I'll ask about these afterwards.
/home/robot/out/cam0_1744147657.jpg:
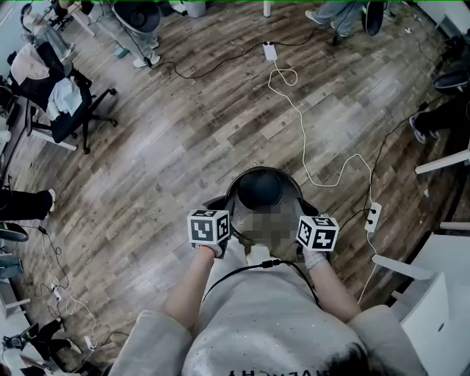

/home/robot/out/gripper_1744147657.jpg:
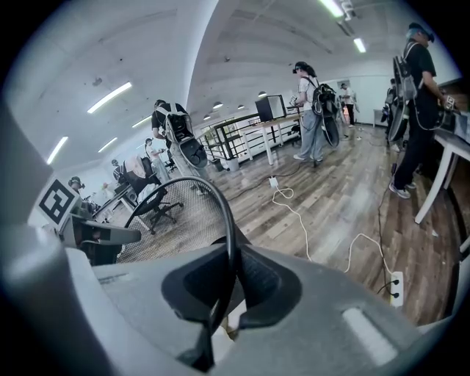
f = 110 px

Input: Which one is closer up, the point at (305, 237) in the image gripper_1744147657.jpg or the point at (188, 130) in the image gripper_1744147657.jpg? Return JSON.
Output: {"answer": "point at (305, 237) in the image gripper_1744147657.jpg"}
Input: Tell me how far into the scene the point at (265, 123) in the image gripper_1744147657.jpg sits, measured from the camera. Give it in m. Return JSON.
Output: {"answer_m": 1.77}
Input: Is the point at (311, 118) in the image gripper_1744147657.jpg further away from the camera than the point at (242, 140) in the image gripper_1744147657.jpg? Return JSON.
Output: {"answer": false}
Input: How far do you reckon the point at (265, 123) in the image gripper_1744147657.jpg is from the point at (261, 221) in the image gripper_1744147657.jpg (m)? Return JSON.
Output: {"answer_m": 1.69}
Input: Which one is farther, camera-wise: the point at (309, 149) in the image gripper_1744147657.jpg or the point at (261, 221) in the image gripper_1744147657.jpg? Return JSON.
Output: {"answer": "point at (309, 149) in the image gripper_1744147657.jpg"}
